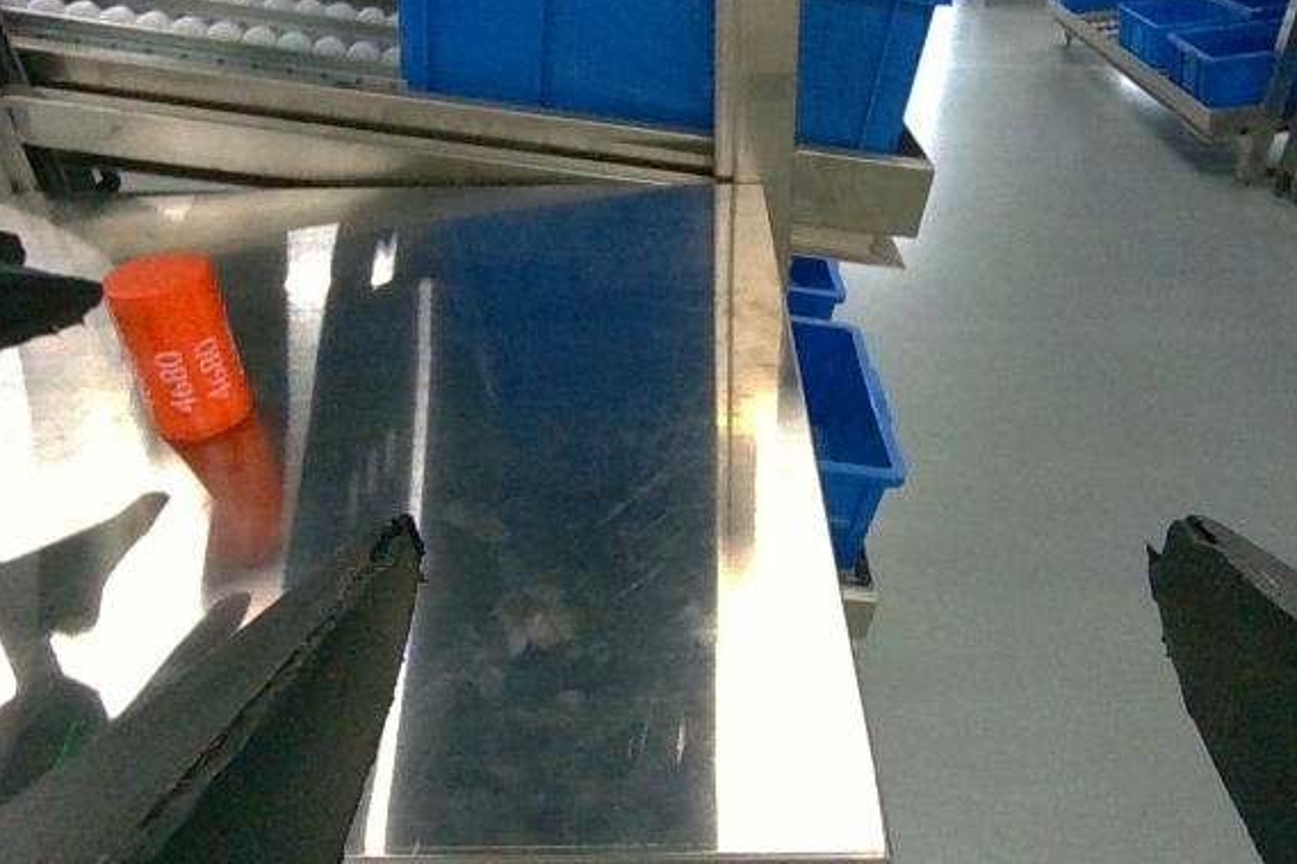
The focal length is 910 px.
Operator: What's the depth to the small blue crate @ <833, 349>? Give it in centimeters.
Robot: Approx. 131.8 centimeters
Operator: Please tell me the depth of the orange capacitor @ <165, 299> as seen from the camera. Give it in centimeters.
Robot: Approx. 41.3 centimeters
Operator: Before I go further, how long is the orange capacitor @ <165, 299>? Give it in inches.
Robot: Approx. 3.6 inches
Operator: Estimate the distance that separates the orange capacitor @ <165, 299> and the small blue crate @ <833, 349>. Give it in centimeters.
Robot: Approx. 100.5 centimeters
